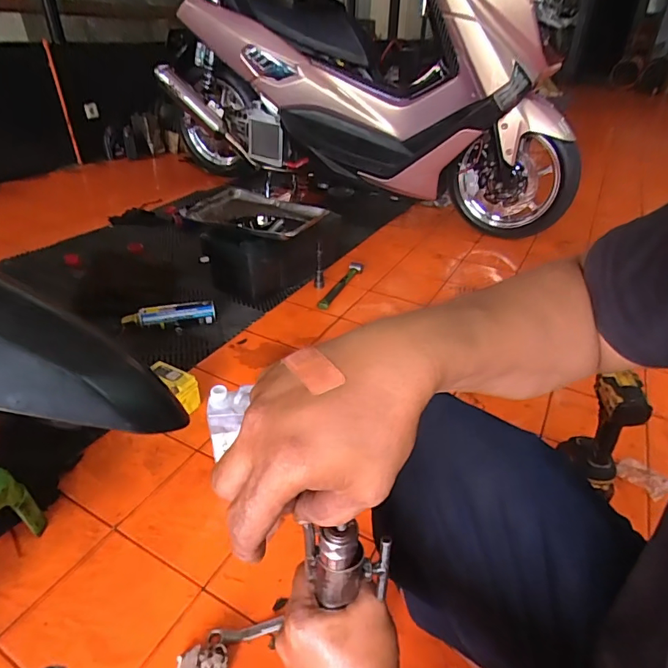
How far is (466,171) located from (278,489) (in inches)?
70.08

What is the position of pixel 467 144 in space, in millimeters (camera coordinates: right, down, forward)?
(481, -684, 1644)

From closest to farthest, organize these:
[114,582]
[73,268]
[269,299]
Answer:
[114,582] < [269,299] < [73,268]

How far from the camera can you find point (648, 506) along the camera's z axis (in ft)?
2.762

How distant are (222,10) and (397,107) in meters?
0.852

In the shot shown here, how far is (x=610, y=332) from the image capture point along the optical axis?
0.303 m

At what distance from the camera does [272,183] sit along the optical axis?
7.481 ft

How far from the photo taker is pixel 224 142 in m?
2.059

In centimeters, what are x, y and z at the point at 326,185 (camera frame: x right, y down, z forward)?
(-3.6, -76.5, 233.6)

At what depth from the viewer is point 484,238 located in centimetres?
190.8

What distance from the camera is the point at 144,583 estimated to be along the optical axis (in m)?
0.698

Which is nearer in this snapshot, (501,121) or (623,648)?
(623,648)

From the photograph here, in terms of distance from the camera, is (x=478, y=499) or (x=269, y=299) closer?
(x=478, y=499)

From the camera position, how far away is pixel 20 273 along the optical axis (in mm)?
1484

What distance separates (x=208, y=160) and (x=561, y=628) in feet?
7.809

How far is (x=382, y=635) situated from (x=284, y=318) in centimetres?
107.6

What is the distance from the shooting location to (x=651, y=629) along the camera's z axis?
0.896ft

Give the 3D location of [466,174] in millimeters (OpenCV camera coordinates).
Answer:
(511, -618, 1756)

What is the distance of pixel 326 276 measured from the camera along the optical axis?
60.23 inches

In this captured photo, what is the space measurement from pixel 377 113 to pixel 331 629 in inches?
71.77

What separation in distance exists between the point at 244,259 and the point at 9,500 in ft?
2.563

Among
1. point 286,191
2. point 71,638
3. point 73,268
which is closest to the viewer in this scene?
point 71,638

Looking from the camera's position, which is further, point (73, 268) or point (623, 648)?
point (73, 268)
